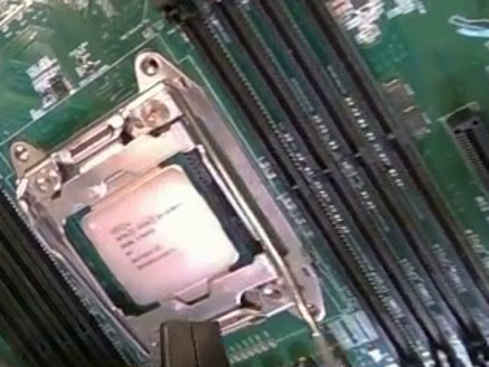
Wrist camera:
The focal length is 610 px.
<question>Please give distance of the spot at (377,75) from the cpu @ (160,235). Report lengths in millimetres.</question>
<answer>I'd say 82 millimetres.</answer>
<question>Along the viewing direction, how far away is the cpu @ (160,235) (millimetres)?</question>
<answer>It's roughly 199 millimetres from the lens.</answer>
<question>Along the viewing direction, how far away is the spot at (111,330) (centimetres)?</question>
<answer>Roughly 22.7 centimetres from the viewpoint.</answer>
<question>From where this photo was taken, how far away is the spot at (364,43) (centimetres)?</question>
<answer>17.8 centimetres or so.</answer>
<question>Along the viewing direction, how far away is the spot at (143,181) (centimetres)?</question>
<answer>19.4 centimetres from the camera.</answer>
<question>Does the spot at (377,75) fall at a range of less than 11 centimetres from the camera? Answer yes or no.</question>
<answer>No</answer>
